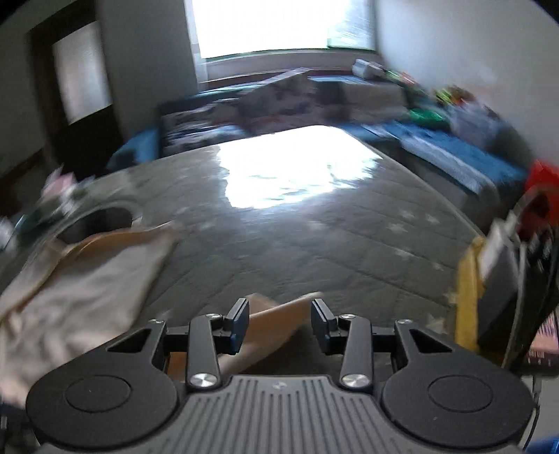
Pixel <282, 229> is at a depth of 0.30 meters.
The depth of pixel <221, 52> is 2.22 meters.
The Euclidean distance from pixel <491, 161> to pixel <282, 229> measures 1.61 meters.
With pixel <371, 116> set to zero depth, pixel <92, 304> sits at -1.64 meters.
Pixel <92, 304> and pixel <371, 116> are 2.19 meters apart.
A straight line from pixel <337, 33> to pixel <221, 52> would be 1.40 meters long.
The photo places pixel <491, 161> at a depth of 1.13 meters.
